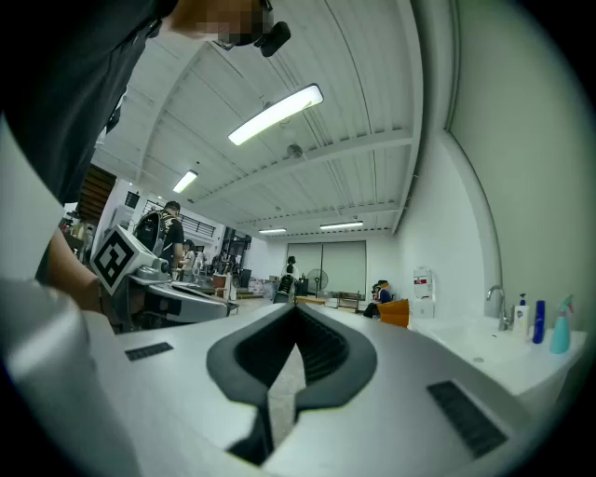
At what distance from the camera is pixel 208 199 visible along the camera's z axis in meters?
3.229

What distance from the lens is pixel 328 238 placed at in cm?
534.0

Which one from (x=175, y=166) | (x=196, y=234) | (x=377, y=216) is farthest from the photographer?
(x=196, y=234)

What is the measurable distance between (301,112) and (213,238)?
731.7 centimetres

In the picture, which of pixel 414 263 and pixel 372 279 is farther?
pixel 372 279

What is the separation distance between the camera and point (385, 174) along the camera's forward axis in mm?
2108

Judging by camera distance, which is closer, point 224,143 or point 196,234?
point 224,143

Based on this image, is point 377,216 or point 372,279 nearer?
point 377,216

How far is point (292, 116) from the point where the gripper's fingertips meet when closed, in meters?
1.955

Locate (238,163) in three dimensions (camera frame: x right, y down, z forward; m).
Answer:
(-1.061, -1.279, 2.210)

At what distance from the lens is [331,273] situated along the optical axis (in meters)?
4.997

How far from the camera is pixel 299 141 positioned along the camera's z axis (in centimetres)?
172.9

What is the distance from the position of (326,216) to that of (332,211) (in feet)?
0.727

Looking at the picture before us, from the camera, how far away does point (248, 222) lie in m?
4.989

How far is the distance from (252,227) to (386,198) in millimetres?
4294

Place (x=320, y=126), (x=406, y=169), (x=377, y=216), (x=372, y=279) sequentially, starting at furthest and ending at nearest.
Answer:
(x=372, y=279) → (x=377, y=216) → (x=406, y=169) → (x=320, y=126)

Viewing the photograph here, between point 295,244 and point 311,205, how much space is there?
2.906 metres

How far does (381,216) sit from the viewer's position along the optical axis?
3585 millimetres

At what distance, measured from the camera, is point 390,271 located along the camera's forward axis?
394.1cm

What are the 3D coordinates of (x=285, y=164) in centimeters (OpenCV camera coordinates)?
(-21.2, -111.6, 204.7)

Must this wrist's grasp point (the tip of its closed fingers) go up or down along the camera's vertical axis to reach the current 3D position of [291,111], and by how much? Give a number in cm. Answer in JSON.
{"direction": "up", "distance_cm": 122.7}

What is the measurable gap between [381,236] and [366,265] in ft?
3.784

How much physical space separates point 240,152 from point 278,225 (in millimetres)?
3113

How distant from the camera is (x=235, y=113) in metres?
1.316

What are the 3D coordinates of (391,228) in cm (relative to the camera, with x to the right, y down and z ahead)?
(297.4, -23.2, 403.8)

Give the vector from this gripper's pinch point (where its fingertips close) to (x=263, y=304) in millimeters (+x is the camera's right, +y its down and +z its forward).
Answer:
(-1175, 2195, 4177)

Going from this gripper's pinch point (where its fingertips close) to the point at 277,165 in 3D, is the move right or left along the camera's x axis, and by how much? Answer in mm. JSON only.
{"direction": "left", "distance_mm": 334}
